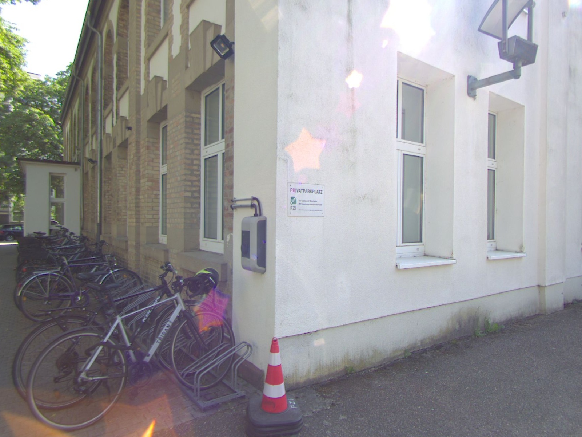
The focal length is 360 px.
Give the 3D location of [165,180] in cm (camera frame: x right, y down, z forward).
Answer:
(-200, -57, 558)

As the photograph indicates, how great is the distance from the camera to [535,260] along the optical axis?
20.5 ft

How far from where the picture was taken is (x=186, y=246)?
17.1 ft

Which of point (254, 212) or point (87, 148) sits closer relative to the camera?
point (254, 212)

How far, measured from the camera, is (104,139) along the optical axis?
32.6 feet

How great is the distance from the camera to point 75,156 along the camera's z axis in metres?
17.1

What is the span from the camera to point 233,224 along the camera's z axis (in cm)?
351

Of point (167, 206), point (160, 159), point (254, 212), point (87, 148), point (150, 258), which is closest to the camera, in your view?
point (254, 212)

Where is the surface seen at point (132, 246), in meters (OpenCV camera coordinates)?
(-3.23, 0.55, 7.13)

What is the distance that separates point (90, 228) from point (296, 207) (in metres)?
12.3

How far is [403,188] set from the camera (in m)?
5.28

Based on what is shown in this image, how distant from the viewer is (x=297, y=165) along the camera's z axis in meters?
3.16

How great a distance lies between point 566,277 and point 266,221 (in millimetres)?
7079

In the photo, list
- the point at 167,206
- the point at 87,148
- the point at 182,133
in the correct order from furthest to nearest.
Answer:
the point at 87,148 → the point at 167,206 → the point at 182,133

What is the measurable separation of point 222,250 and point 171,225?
1.76 meters

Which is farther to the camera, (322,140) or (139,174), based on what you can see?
(139,174)

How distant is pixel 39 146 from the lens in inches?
1125

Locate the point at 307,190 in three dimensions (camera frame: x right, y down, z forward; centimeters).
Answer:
(15, -25, 324)

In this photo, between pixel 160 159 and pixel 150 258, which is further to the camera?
pixel 160 159

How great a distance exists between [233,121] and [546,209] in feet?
18.7

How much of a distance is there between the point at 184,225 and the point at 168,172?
2.96ft

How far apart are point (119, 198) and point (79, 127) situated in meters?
7.89

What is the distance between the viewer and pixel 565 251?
23.4 ft
